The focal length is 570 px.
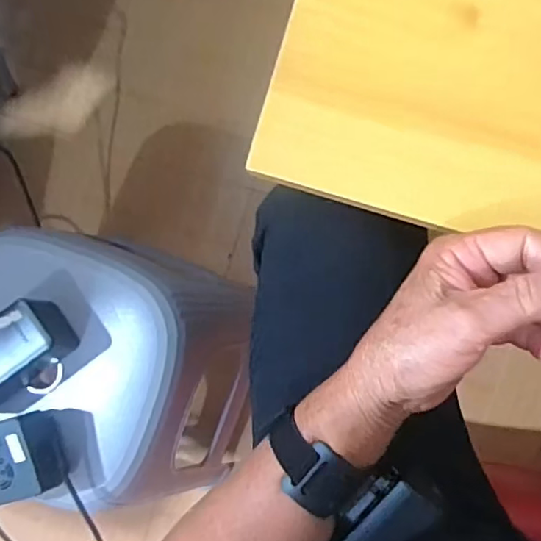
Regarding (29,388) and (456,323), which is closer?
(456,323)

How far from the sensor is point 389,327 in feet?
0.914

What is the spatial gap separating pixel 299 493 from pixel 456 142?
20.8cm

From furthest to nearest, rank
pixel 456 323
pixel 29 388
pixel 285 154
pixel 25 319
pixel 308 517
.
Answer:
1. pixel 29 388
2. pixel 25 319
3. pixel 285 154
4. pixel 308 517
5. pixel 456 323

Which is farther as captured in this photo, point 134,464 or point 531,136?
point 134,464

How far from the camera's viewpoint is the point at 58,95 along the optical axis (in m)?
0.955

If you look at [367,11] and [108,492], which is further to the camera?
[108,492]

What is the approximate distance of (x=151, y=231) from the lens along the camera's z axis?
2.962 ft

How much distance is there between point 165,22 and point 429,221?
2.335ft

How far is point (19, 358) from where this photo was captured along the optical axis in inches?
20.48

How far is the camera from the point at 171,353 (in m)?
0.557

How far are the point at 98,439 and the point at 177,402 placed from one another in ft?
0.271

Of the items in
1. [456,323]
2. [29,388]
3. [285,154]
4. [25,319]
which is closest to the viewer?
[456,323]

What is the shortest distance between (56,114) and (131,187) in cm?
16.1

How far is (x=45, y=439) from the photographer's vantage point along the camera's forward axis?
1.739ft

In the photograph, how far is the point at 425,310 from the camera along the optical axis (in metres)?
0.266

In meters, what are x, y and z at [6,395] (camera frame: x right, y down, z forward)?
(-0.253, 0.124, 0.561)

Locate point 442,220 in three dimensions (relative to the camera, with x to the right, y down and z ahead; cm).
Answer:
(9.6, -2.5, 32.1)

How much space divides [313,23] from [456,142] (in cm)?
10.1

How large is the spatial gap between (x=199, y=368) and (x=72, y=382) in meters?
0.124

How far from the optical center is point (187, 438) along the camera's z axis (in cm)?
81.4

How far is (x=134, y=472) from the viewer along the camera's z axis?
54.2 cm

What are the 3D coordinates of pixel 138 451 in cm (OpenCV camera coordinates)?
(-12.7, 17.7, 54.1)
